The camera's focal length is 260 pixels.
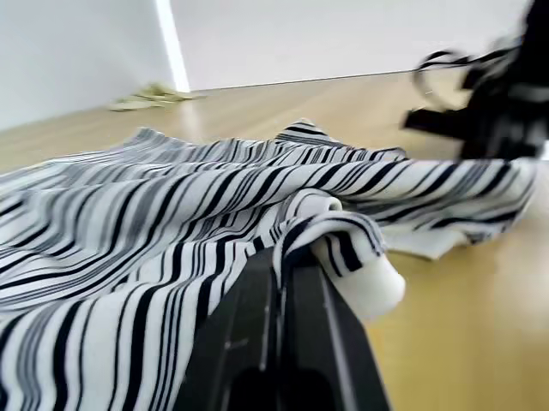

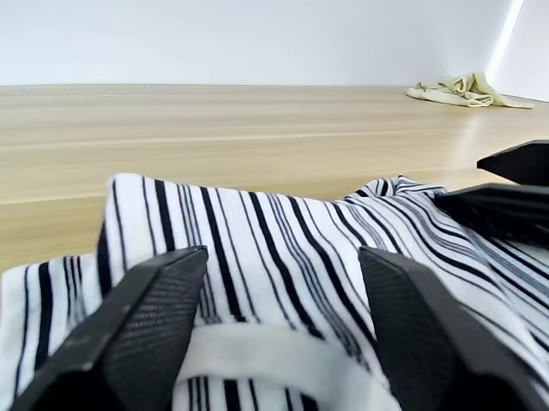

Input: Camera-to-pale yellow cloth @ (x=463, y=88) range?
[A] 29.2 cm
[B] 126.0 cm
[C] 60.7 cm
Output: C
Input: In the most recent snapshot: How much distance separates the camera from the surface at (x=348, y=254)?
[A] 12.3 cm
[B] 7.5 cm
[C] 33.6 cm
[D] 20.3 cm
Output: A
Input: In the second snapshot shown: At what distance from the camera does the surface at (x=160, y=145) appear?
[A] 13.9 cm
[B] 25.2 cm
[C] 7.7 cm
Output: B
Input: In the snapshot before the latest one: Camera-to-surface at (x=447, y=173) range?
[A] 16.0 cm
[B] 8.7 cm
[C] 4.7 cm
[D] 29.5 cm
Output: A
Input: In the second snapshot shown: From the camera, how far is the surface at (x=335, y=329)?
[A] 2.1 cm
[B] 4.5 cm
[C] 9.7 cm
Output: C
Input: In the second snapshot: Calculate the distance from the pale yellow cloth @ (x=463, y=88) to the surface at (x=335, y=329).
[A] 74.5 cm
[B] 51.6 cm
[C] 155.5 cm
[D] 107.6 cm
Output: A
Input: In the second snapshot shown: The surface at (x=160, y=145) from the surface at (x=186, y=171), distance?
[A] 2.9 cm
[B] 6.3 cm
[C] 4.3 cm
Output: B
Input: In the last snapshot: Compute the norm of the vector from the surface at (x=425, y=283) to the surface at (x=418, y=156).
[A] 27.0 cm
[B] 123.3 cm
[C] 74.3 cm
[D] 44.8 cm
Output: A
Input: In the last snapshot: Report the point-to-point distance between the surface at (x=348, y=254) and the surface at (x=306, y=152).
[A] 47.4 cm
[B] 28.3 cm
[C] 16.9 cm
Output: C
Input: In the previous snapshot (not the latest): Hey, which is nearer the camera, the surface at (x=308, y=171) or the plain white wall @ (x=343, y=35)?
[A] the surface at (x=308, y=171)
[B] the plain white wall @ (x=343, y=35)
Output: A
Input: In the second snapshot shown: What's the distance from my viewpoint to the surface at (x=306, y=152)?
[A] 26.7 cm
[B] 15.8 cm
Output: A
